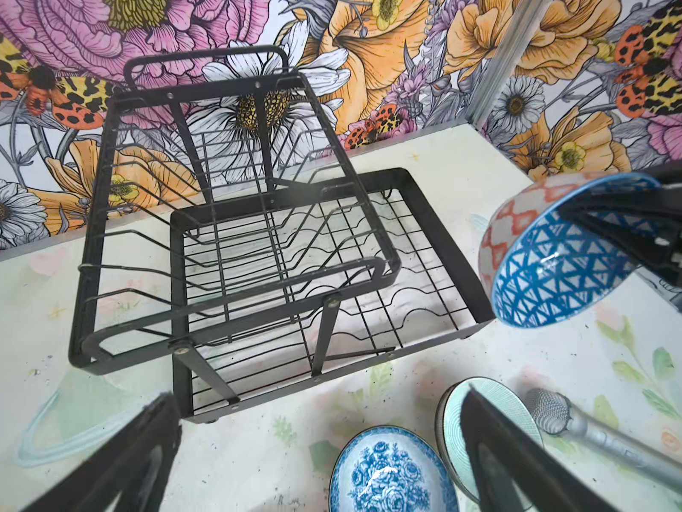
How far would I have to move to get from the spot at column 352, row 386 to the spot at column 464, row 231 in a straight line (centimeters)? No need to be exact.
34 centimeters.

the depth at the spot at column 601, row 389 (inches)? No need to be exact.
17 inches.

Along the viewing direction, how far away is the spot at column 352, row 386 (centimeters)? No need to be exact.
40 centimeters.

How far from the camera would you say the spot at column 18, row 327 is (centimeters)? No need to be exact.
37 centimeters.

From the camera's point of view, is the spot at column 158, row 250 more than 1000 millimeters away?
No.

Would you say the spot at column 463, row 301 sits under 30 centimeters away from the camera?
No.

